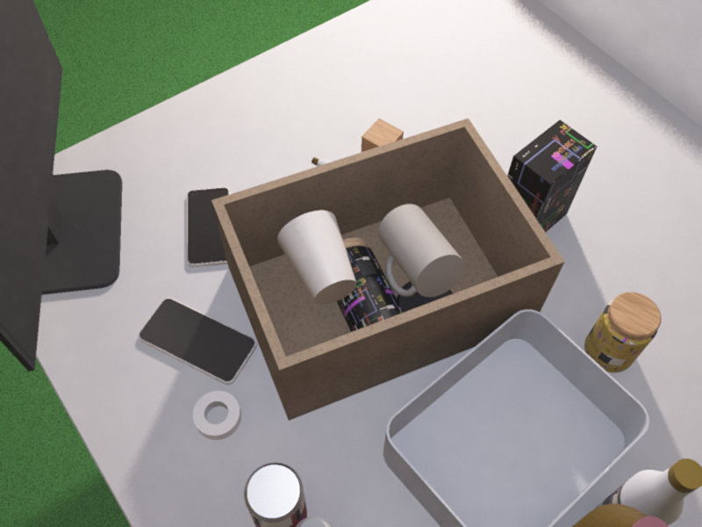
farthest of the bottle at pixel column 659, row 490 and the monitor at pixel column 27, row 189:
the monitor
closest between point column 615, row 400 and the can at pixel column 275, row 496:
the can at pixel column 275, row 496
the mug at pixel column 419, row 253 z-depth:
946 mm
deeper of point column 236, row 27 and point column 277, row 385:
point column 236, row 27
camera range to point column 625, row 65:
1339 mm
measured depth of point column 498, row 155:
1229 mm
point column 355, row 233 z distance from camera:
1141 mm
